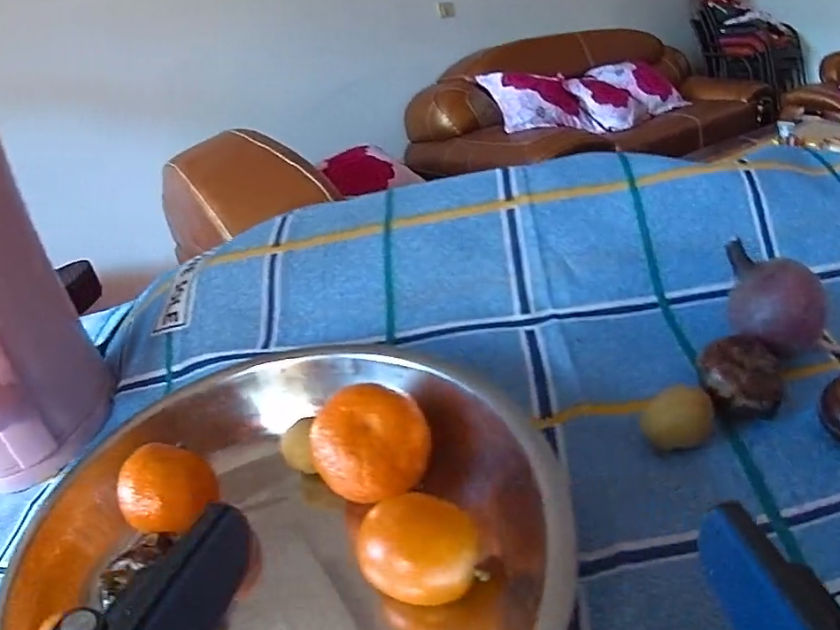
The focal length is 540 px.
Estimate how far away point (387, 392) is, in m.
0.212
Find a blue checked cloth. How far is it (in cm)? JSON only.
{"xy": [574, 281], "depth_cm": 30.7}
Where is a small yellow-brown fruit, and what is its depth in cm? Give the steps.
Position in the image: (676, 421)
Edges: (672, 386), (680, 449)
Size in pixels = sqrt((680 - 672)**2 + (449 - 386)**2) = 64 px
True size ~ 2.5 cm
Distance from the camera = focal length * true size / size in pixels = 540 * 2.5 / 64 = 21.1 cm
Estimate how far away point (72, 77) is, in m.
1.543
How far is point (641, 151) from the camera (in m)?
2.163
